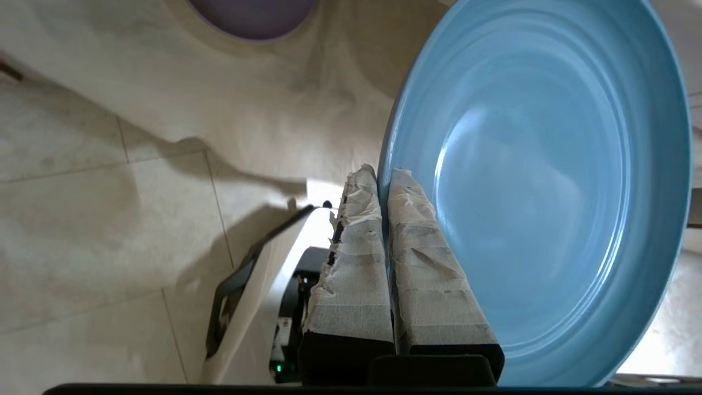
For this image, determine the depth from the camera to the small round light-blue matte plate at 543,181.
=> 7.1 in
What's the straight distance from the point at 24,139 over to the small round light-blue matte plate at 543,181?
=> 38.0 in
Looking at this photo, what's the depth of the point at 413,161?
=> 5.8 in
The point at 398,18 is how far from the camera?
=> 22.7 in
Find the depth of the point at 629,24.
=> 6.4 in
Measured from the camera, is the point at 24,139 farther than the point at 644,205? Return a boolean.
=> true
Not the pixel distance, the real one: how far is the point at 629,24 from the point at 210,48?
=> 18.1 in
